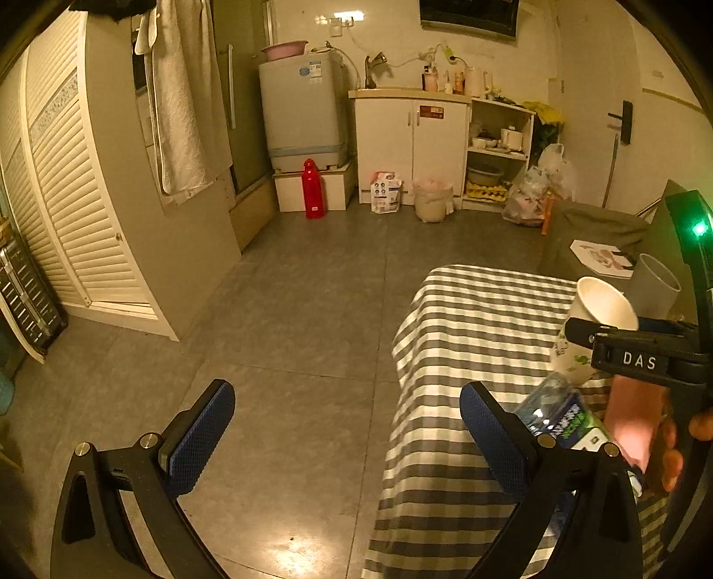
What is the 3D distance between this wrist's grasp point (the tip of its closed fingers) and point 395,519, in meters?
0.108

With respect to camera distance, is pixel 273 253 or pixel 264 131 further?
pixel 264 131

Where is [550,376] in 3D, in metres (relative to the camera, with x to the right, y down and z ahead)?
(0.124, 0.043, 0.129)

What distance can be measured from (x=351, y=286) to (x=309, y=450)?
0.678 meters

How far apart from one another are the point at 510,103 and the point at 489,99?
15.3 centimetres

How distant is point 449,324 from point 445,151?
1.631 metres

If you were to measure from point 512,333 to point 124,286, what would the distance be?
1.207 meters

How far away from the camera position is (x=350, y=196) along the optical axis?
1.767m

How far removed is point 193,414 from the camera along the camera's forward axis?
77 millimetres

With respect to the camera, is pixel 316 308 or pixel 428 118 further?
pixel 428 118

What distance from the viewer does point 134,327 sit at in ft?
3.177

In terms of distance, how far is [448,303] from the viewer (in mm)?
271

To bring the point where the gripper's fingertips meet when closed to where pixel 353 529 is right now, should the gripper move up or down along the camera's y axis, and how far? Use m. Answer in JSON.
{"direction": "down", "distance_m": 0.473}

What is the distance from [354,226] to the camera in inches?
60.66

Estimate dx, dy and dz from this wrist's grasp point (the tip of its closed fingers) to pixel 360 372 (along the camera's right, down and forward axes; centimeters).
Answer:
(4.3, 16.6, 67.8)

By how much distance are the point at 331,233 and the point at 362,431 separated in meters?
1.113

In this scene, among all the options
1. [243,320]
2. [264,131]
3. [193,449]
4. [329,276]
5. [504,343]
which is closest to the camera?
[193,449]

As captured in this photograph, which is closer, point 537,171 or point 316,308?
point 316,308

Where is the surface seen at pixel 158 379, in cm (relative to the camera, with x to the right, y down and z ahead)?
(-67.1, 26.6, 79.0)

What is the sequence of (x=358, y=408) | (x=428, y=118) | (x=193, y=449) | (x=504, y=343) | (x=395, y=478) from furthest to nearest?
(x=428, y=118)
(x=358, y=408)
(x=504, y=343)
(x=395, y=478)
(x=193, y=449)

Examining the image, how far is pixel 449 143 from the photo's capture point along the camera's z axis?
140.2 centimetres

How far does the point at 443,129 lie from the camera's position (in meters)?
1.352

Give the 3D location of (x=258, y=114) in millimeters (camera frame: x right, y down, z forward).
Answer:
(-544, -1191, 1344)

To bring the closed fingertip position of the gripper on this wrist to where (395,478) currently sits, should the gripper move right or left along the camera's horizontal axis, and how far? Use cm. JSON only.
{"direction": "right", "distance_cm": 3.6}

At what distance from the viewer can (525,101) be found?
123.4 centimetres

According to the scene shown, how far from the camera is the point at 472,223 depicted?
1.537 meters

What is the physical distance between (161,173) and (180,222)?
21.7cm
